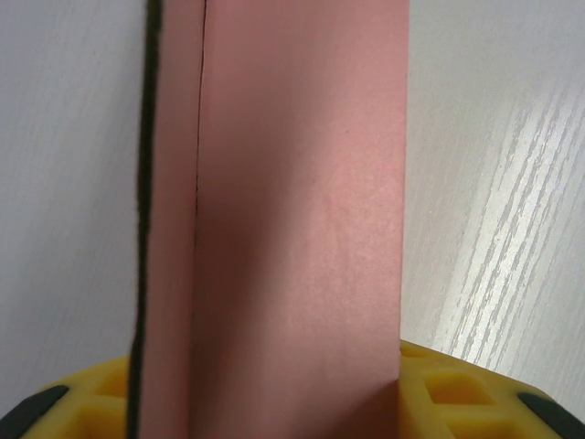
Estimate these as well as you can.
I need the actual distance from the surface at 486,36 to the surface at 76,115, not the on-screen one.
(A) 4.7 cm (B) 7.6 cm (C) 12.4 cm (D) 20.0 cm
D
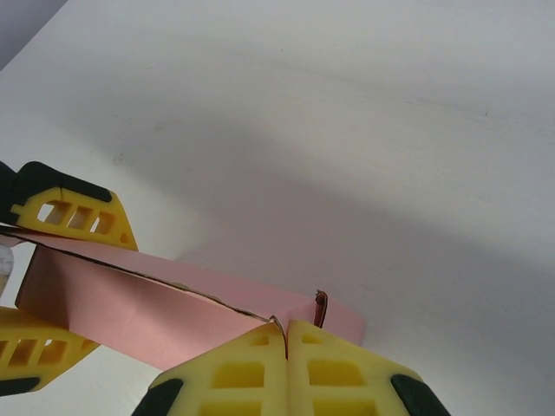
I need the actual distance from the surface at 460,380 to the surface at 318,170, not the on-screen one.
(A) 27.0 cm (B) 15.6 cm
B
